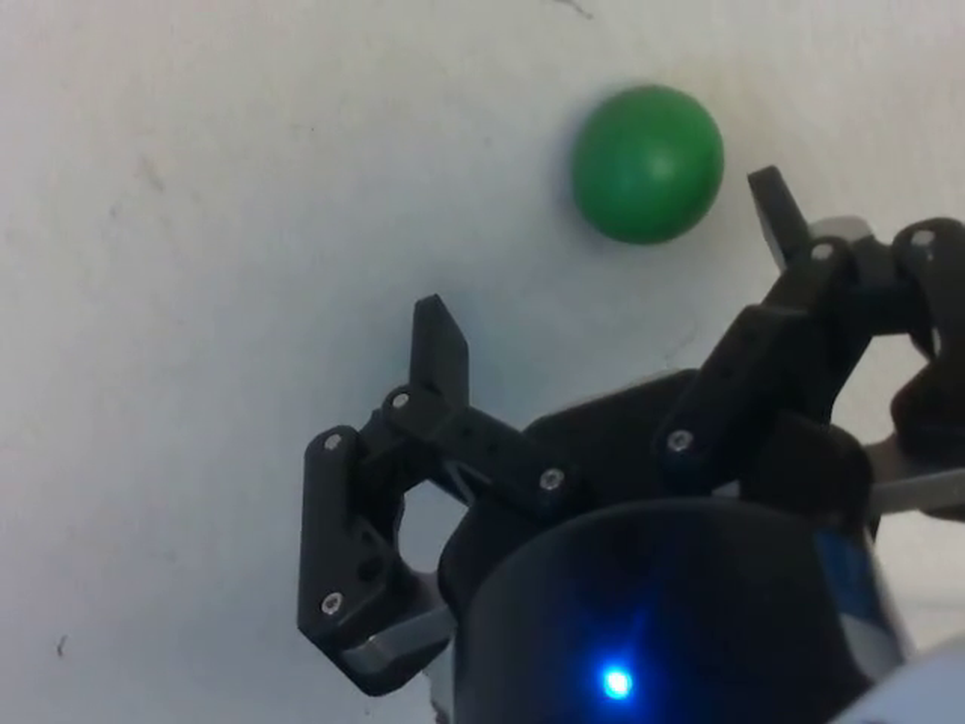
How wide is the ball where the fingers would close on it? In reality, the ball is 4.4 centimeters wide.
What depth does the camera see the ball at? The estimated depth of the ball from the camera is 25.6 centimeters.
